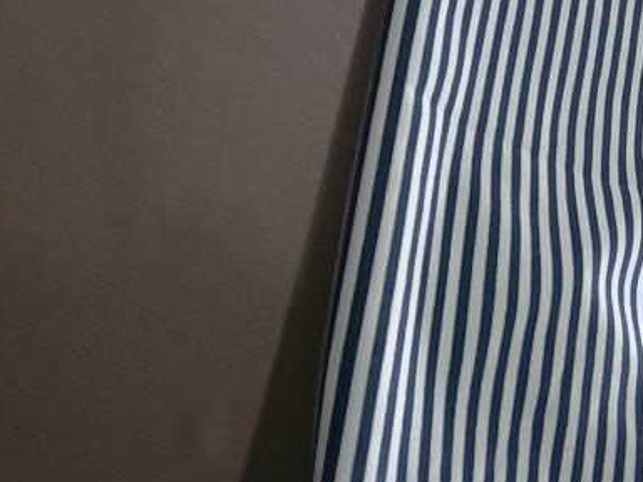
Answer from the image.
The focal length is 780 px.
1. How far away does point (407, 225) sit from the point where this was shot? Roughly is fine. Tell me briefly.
Around 18 centimetres.
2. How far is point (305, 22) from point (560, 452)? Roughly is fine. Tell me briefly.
Close to 13 centimetres.
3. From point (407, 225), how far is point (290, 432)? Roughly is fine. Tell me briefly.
Approximately 5 centimetres.
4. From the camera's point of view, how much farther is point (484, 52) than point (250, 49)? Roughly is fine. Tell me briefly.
3 centimetres, approximately.
